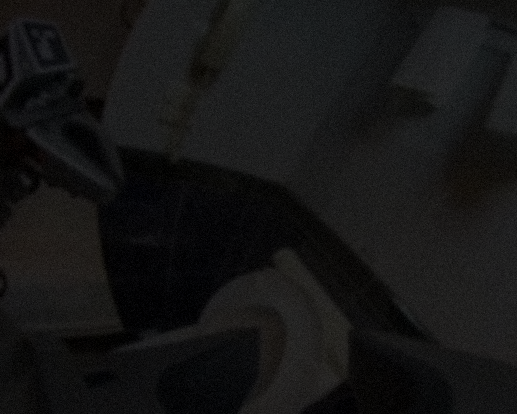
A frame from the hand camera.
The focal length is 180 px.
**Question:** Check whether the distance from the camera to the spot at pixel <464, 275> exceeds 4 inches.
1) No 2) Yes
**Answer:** 2

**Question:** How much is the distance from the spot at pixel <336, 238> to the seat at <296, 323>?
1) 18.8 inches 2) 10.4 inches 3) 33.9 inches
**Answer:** 2

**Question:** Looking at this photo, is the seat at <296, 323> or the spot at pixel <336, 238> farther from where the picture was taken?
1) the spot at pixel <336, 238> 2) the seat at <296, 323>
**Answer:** 1

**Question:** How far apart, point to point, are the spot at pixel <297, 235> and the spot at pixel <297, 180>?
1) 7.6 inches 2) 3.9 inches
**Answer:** 1

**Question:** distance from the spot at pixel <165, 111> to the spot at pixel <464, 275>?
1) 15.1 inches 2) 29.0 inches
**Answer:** 2

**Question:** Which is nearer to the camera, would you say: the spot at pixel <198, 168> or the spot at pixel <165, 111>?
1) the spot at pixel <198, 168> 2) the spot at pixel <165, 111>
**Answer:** 2

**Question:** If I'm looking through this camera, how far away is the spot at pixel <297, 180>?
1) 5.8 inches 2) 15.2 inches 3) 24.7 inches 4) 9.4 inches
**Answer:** 3

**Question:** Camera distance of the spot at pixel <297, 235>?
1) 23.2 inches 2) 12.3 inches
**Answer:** 1

